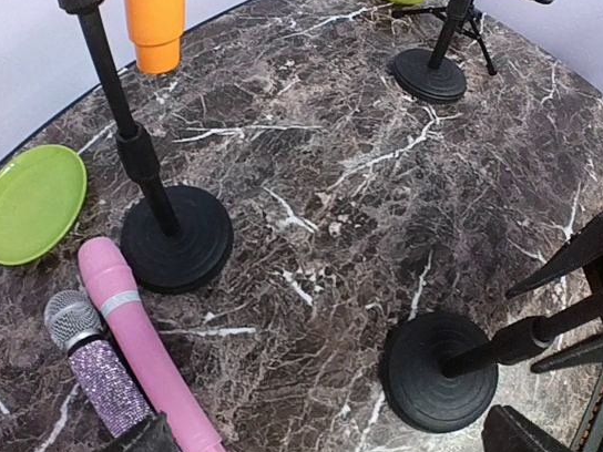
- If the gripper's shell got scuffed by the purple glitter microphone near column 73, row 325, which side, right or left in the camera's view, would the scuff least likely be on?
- right
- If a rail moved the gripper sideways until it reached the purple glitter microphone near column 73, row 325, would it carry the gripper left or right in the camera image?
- left
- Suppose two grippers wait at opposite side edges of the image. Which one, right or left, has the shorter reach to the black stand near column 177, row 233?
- left
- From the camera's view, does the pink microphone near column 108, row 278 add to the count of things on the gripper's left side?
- yes
